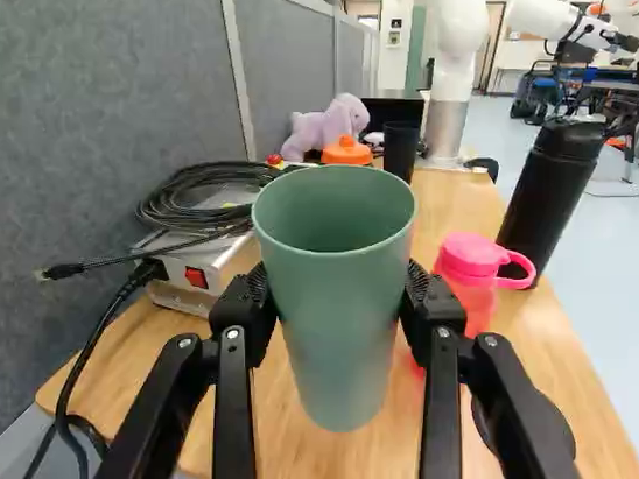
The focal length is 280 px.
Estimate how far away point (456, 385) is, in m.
0.10
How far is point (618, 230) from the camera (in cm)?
183.5
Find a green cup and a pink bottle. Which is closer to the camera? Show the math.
Green cup: pixel (339, 309), depth ≈ 10.9 cm
Pink bottle: pixel (468, 263), depth ≈ 22.7 cm
Compare the depths: 10.9 < 22.7
Closer: green cup
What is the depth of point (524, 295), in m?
0.41
